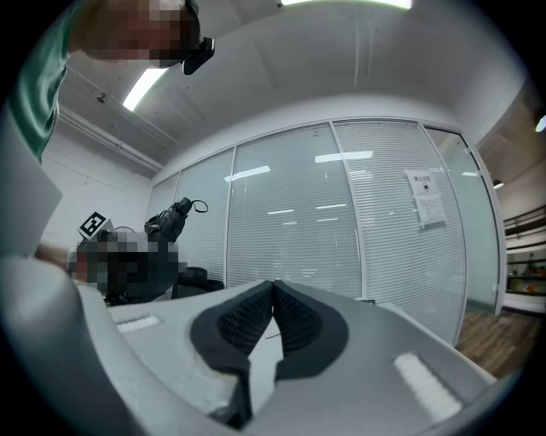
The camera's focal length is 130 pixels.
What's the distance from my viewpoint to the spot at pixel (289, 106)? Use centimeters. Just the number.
137.5
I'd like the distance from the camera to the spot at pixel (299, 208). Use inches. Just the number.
39.2
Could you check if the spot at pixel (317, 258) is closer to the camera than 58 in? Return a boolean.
true
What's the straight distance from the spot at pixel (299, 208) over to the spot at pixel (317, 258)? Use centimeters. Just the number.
40.3
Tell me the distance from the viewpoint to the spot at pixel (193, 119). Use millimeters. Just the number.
2041
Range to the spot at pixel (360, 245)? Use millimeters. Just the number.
783
